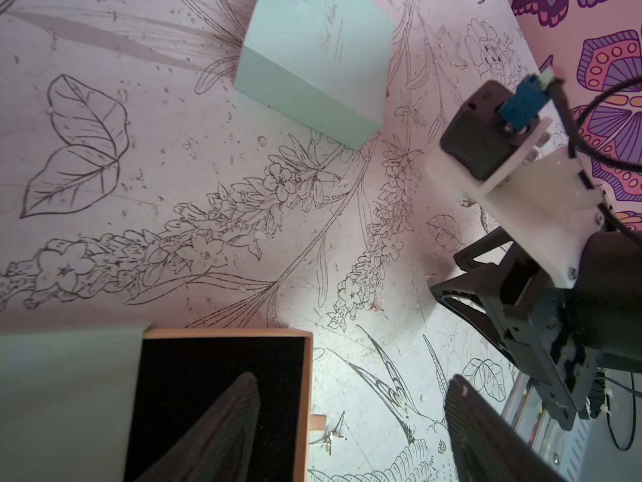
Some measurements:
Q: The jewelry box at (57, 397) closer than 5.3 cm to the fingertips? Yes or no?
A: No.
